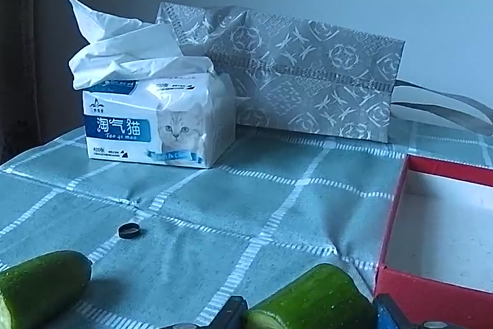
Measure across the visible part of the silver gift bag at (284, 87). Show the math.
Actual span ≈ 12.3 cm
Endpoints: (277, 128), (297, 19)
Span in the image = √((297 - 277)² + (128 - 19)²) = 111 px
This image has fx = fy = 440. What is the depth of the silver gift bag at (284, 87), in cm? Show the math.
Depth = focal length · actual span / span in the image = 440 · 12.3 / 111 = 48.8 cm
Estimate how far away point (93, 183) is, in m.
0.346
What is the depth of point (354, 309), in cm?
13.8
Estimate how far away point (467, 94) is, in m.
0.726
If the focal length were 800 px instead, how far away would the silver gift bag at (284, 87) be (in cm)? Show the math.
Depth = focal length · actual span / span in the image = 800 · 12.3 / 111 = 88.6 cm
